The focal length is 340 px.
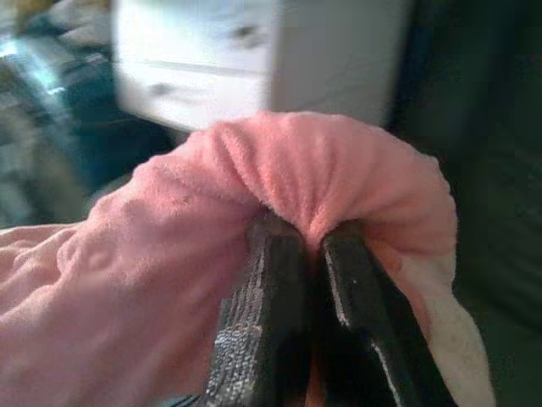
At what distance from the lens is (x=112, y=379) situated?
0.093 meters

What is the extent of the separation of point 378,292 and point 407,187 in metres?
0.044

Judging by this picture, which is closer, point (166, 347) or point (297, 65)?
point (166, 347)

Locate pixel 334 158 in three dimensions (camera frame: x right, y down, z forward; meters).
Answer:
(0.017, -0.011, 0.092)

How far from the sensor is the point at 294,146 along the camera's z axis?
9.4cm

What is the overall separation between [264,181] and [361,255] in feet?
0.107

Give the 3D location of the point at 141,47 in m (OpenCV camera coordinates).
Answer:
(-0.214, -0.249, 0.566)

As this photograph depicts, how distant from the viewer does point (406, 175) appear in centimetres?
10.0

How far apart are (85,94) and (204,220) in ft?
2.182

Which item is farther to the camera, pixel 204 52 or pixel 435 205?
pixel 204 52

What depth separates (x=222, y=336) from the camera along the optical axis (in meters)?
0.061

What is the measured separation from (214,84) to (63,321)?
0.421 metres

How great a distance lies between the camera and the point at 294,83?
0.453m

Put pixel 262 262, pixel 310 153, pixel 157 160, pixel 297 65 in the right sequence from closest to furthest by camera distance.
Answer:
pixel 262 262 < pixel 310 153 < pixel 157 160 < pixel 297 65

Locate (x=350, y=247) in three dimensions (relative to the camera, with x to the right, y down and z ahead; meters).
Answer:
(0.017, 0.010, 0.075)

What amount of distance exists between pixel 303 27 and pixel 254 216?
15.39 inches

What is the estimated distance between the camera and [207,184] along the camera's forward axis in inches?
3.95

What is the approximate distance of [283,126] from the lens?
10.0 cm

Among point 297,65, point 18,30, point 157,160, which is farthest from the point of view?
point 18,30

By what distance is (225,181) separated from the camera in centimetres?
9.8

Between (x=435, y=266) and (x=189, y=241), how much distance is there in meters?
0.078

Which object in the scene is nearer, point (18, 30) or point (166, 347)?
point (166, 347)

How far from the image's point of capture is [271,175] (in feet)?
0.298
